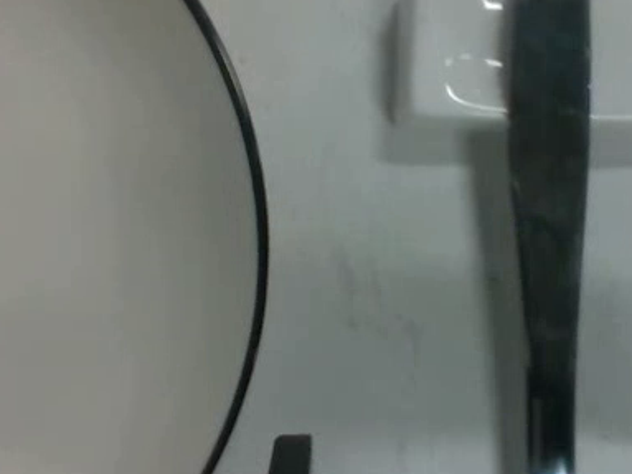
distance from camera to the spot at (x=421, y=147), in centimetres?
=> It's 22.7 cm away.
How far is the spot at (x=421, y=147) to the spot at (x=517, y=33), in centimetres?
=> The distance is about 3.3 cm.
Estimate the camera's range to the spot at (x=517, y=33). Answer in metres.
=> The spot at (x=517, y=33) sits about 0.213 m away.
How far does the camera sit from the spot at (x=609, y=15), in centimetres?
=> Estimated at 21.8 cm.
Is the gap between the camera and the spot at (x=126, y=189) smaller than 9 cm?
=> nope
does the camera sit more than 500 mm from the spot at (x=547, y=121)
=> nope
